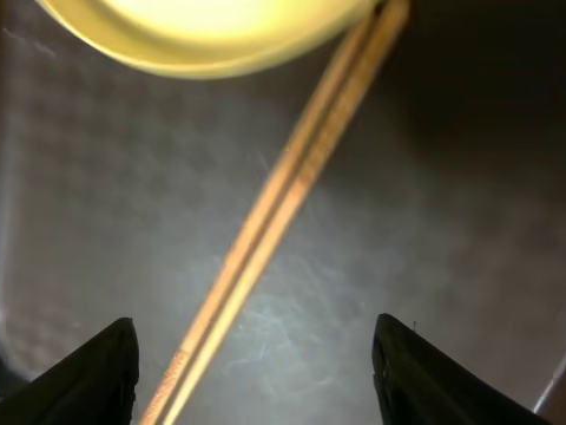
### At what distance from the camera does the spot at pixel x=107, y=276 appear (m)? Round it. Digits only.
0.19

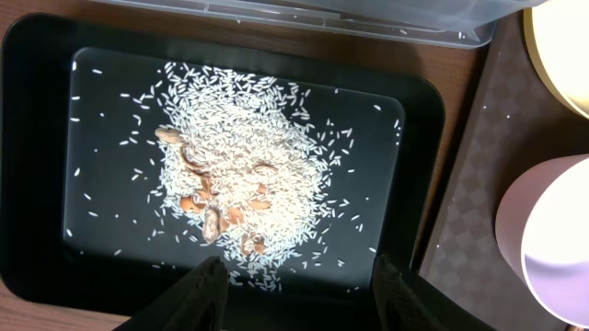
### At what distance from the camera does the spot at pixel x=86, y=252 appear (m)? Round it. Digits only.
0.24

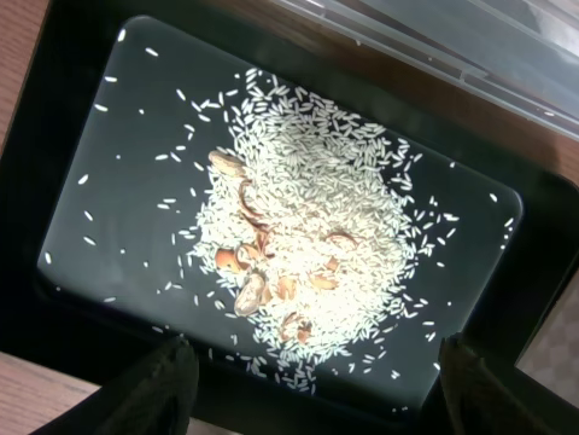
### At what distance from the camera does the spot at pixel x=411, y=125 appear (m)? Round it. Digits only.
0.21

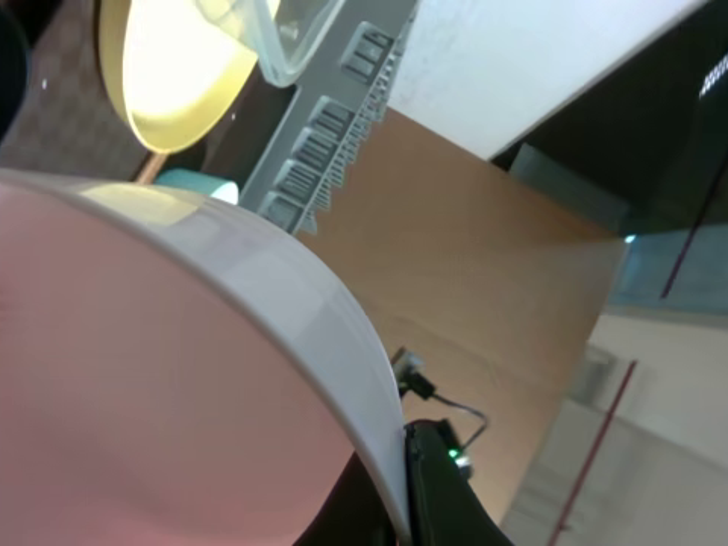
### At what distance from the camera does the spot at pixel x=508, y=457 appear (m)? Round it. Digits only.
1.16

